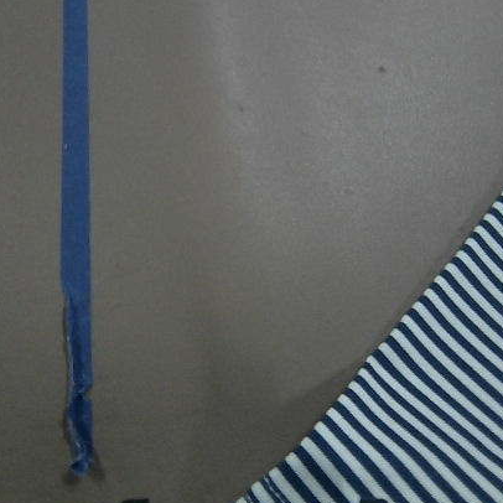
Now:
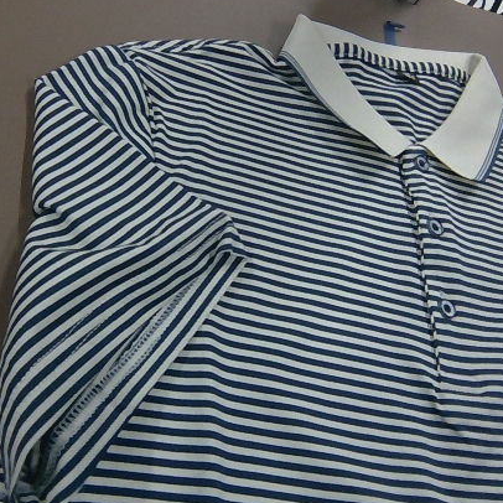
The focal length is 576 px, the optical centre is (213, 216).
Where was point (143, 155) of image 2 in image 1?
out of view
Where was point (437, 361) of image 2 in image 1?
out of view
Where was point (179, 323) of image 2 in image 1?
out of view
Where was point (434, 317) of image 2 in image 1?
out of view
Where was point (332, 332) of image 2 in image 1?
out of view
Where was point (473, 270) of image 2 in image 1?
out of view
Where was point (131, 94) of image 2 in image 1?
out of view
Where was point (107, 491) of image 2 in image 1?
out of view
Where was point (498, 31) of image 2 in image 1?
out of view
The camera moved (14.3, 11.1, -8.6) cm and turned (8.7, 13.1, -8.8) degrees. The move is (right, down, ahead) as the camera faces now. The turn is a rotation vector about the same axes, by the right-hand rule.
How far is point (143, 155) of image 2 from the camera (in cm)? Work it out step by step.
Match in image 1: out of view, so can't triangulate
Estimated depth ≈ 29.9 cm
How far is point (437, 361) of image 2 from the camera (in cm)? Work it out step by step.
Match in image 1: out of view, so can't triangulate
Estimated depth ≈ 30.5 cm
